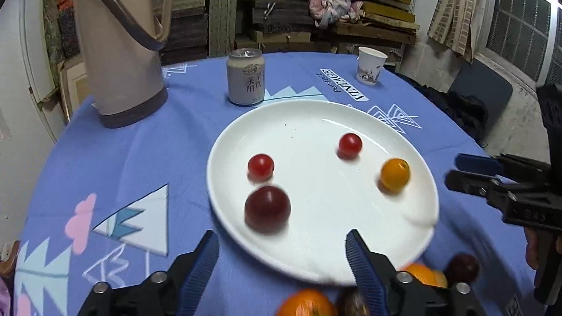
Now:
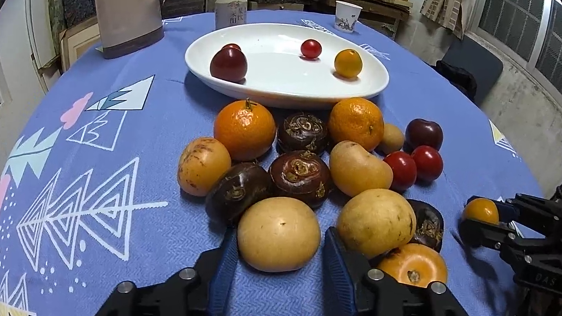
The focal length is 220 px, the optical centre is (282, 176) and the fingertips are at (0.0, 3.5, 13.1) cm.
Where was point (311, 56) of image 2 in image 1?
[351, 156]
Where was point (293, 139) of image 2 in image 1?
out of view
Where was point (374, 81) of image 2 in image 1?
[423, 203]
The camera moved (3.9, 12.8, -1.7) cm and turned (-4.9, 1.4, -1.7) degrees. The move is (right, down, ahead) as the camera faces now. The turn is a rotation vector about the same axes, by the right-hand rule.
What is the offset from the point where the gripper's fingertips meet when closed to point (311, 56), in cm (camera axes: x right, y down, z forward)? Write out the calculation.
Match in image 1: (351, 156)
Lens distortion: too large to triangulate
Depth by eye ≈ 28.1 cm
Right of the camera ≈ 4.2 cm
Down from the camera ≈ -17.2 cm
From the fingertips = (right, down, depth) − fingertips = (4.2, -17.2, 28.1) − (0.0, 3.5, 13.1) = (4.2, -20.7, 15.0) cm
Between the fingers? no
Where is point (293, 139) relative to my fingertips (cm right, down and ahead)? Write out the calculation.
Match in image 1: out of view, so can't triangulate
Depth by eye ≈ 15.9 cm
Right of the camera = (x − centre x) × depth / focal length = (293 − 282) × 15.9 / 220 = 0.8 cm
Down from the camera = (y − centre y) × depth / focal length = (139 − 176) × 15.9 / 220 = -2.7 cm
From the fingertips = (right, down, depth) − fingertips = (0.8, -2.7, 15.9) − (0.0, 3.5, 13.1) = (0.8, -6.2, 2.8) cm
Between the fingers? no
